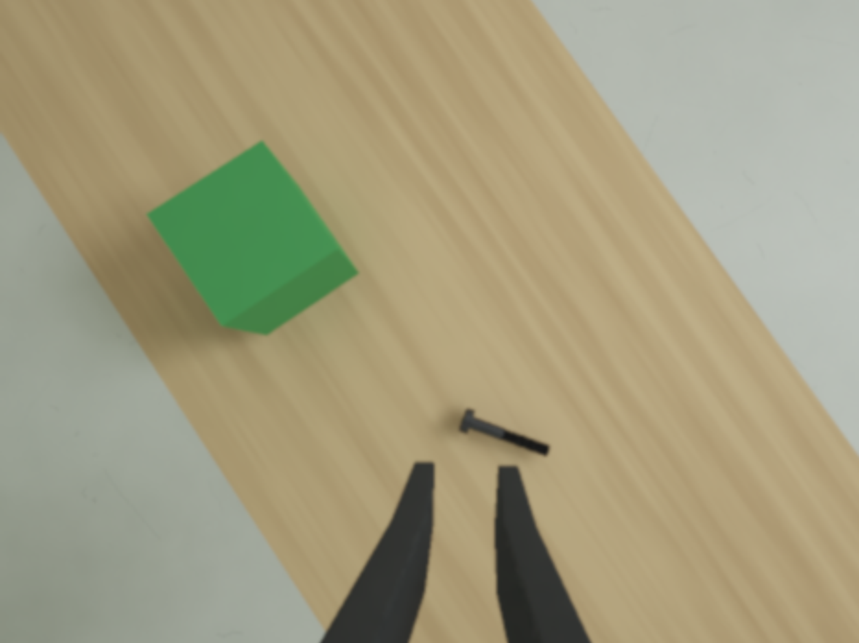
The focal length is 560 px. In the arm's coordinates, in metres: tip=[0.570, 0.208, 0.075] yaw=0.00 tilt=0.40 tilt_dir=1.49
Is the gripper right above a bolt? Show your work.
Bolt: pixel (500, 433)
Going straight down, the gripper lands at: (458, 444)
Gap right in the image: about 0.015 m
Gap up in the image: about 0.005 m
Image right, in the arm's axes = (cos(yaw), sin(yaw)) = (cos(0.00), sin(0.00)) = (1.000, 0.000)
Image up, in the arm's axes = (-sin(yaw), cos(yaw)) = (0.000, 1.000)
Move = gap right * image right + gap up * image up = 0.015 * (1.000, 0.000) + 0.005 * (0.000, 1.000) = (0.015, 0.005) m
New position = tip + move = (0.570, 0.208) + (0.015, 0.005) = (0.585, 0.213) m
Length of the move = sqrt(0.015^2 + 0.005^2) = 0.016 m
Lined up (within 0.02 m)? 0.016 < 0.02, so yes
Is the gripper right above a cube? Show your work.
Cube: pixel (253, 244)
Going straight down, the gripper lands at: (458, 444)
Gap right in the image: about -0.066 m
Gap up in the image: about 0.063 m
Image right, in the arm's axes = (cos(yaw), sin(yaw)) = (cos(0.00), sin(0.00)) = (1.000, 0.000)
Image up, in the arm's axes = (-sin(yaw), cos(yaw)) = (0.000, 1.000)
Move = gap right * image right + gap up * image up = -0.066 * (1.000, 0.000) + 0.063 * (0.000, 1.000) = (-0.066, 0.063) m
New position = tip + move = (0.570, 0.208) + (-0.066, 0.063) = (0.504, 0.271) m
Length of the move = sqrt((-0.066)^2 + 0.063^2) = 0.091 m
Lined up (within 0.02 m)? 0.091 >= 0.02, so no
